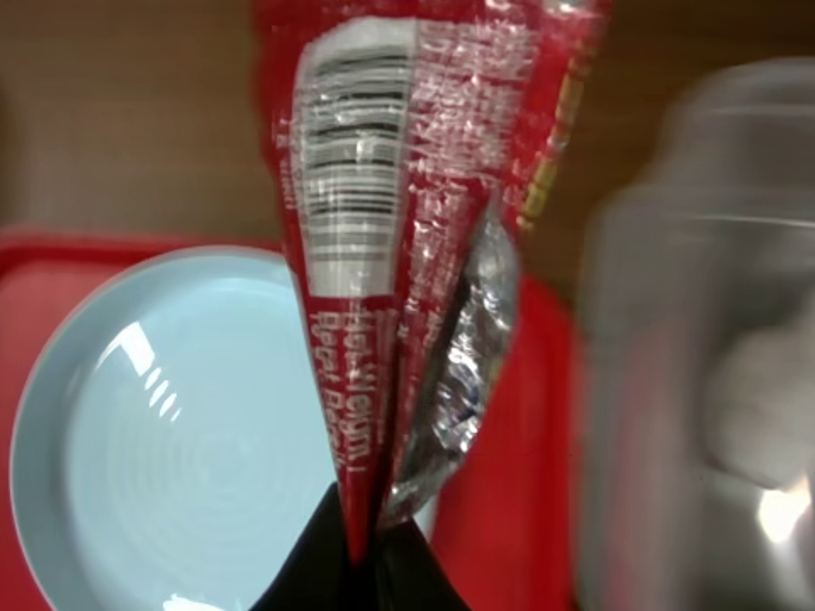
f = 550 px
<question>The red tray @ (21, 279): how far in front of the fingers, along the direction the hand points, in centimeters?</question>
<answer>Something like 18.0 centimeters.</answer>
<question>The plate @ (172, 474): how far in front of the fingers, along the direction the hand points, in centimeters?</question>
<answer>Something like 12.3 centimeters.</answer>
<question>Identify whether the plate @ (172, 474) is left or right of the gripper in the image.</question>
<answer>Left.</answer>
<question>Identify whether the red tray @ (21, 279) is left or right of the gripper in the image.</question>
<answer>The answer is left.</answer>
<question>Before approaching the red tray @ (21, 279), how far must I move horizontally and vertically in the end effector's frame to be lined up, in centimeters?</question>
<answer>The gripper should go 17.1 centimeters to the left and 3.1 centimeters down.</answer>
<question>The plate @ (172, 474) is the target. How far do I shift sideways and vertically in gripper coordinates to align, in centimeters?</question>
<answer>Aligning the claw with the plate @ (172, 474) in gripper coordinates takes 8.7 centimeters to the left and 10.4 centimeters down.</answer>
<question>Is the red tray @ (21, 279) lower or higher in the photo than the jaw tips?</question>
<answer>The red tray @ (21, 279) is higher in the photo.</answer>
